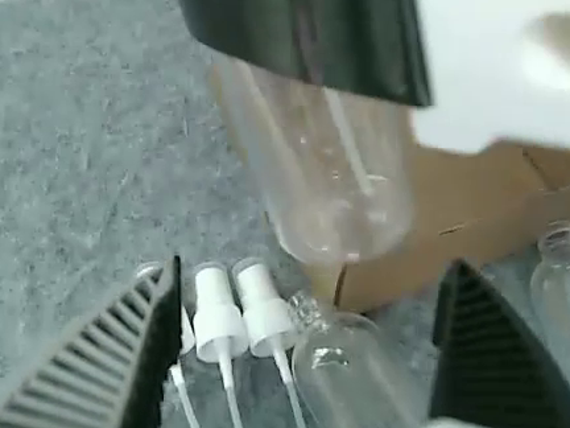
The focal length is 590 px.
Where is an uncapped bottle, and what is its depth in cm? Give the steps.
Location: (354, 381)
Endpoints: (308, 411), (398, 365)
Size in the image = √((398 − 308)² + (411 − 365)²) = 101 px
Actual size ≈ 4.0 cm
Distance from the camera = focal length × actual size ÷ size in the image = 590 × 4.0 ÷ 101 = 23.4 cm
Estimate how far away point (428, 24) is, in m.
0.078
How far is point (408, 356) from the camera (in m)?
0.242
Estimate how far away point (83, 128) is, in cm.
31.9
